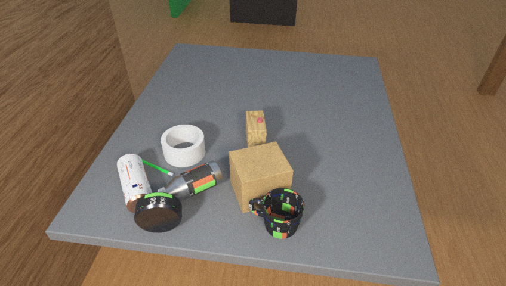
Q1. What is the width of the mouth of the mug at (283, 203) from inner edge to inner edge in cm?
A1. 7.4

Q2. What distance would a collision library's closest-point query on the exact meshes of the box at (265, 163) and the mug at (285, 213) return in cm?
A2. 0.7

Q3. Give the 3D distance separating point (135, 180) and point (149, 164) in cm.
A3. 10.5

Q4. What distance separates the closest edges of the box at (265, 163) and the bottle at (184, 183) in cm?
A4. 1.9

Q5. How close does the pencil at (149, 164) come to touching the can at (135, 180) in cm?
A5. 1.4

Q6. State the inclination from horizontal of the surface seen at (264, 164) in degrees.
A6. 0

